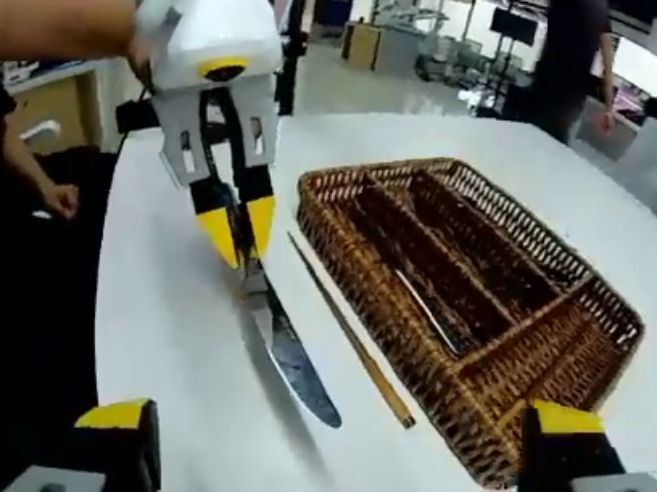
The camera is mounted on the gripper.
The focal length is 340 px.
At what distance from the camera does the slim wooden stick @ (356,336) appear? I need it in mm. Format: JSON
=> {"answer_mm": 273}
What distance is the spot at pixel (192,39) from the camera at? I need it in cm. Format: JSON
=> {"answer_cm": 13.2}
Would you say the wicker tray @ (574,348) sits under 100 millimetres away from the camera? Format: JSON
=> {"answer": false}
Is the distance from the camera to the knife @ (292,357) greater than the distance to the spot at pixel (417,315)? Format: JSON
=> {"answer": false}
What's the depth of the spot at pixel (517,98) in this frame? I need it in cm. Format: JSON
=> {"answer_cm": 367.6}
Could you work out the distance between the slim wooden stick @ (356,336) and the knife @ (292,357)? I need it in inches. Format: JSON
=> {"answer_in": 4.2}
